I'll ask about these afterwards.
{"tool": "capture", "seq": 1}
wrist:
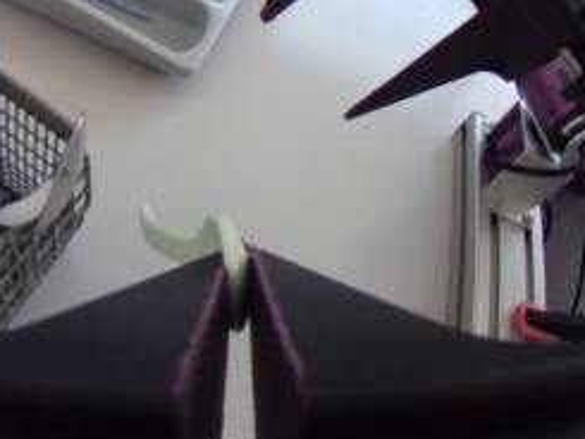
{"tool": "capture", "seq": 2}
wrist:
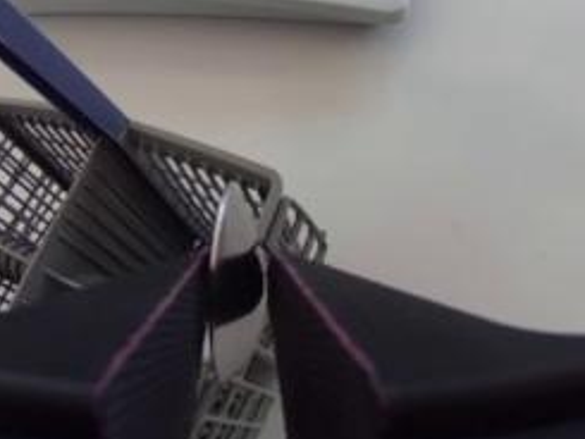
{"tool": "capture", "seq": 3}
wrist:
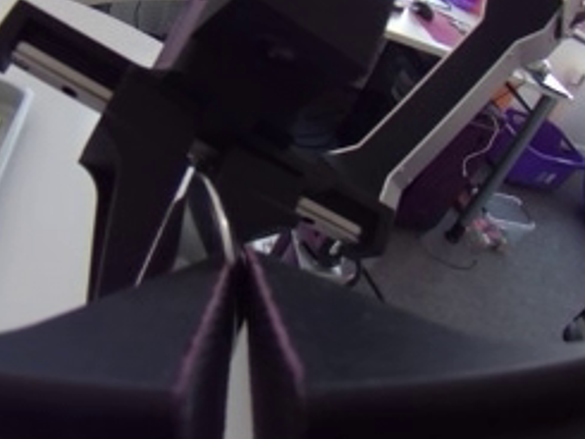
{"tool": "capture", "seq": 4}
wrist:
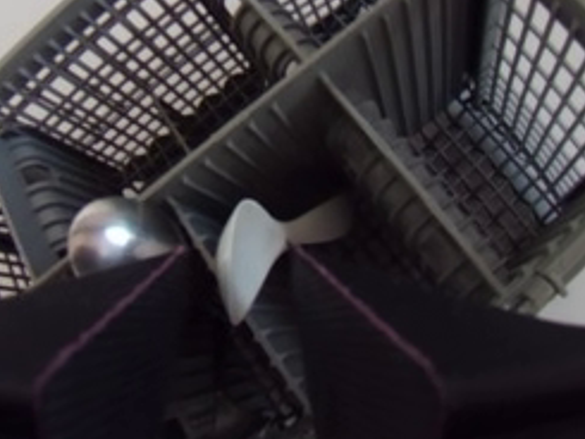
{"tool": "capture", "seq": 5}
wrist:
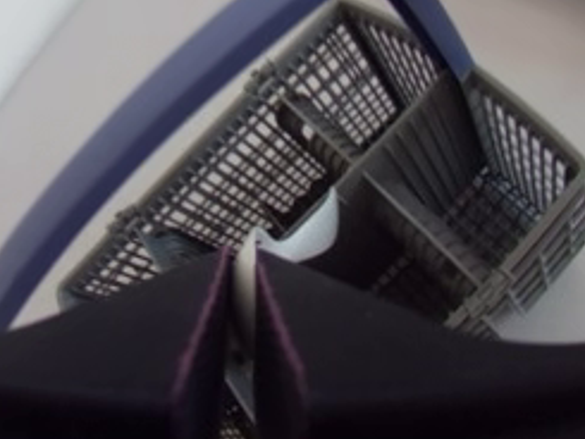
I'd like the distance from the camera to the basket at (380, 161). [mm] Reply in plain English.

Roughly 222 mm from the viewpoint.

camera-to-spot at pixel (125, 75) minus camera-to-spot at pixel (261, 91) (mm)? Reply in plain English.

Roughly 240 mm farther from the camera.

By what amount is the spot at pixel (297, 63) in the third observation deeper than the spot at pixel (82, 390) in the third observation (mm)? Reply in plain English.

That's about 111 mm.

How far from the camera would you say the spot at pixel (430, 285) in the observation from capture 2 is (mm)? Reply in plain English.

The spot at pixel (430, 285) in the observation from capture 2 sits about 270 mm away.

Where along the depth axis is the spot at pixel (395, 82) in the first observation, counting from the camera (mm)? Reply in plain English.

194 mm or so.

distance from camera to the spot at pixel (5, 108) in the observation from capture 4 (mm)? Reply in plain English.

I'd say 167 mm.

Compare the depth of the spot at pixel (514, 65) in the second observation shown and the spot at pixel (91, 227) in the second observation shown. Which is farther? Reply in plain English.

The spot at pixel (514, 65) in the second observation shown is more distant.

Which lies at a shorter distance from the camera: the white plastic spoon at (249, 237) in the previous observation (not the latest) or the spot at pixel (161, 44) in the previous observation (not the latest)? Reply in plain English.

Going with the white plastic spoon at (249, 237) in the previous observation (not the latest).

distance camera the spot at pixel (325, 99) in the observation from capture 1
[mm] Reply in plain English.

I'd estimate 495 mm.

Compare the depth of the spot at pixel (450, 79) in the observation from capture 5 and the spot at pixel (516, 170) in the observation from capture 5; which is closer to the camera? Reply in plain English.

Going with the spot at pixel (450, 79) in the observation from capture 5.

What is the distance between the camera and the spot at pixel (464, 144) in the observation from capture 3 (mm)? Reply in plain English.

Looks like 1725 mm.

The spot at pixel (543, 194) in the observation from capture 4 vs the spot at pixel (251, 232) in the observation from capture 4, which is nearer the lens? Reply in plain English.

Closer: the spot at pixel (251, 232) in the observation from capture 4

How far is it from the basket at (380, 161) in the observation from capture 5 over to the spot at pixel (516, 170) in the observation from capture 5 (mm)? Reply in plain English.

Roughly 82 mm.

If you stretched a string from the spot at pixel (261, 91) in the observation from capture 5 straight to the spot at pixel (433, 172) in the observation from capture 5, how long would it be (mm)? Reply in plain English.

Roughly 93 mm.

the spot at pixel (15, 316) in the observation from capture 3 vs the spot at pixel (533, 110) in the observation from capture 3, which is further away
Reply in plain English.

The spot at pixel (533, 110) in the observation from capture 3 is the more distant one.

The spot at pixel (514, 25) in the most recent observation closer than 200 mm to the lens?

No

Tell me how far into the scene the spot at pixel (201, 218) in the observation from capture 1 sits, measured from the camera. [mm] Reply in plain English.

It's roughly 386 mm from the lens.

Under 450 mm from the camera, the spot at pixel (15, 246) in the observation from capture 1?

Yes

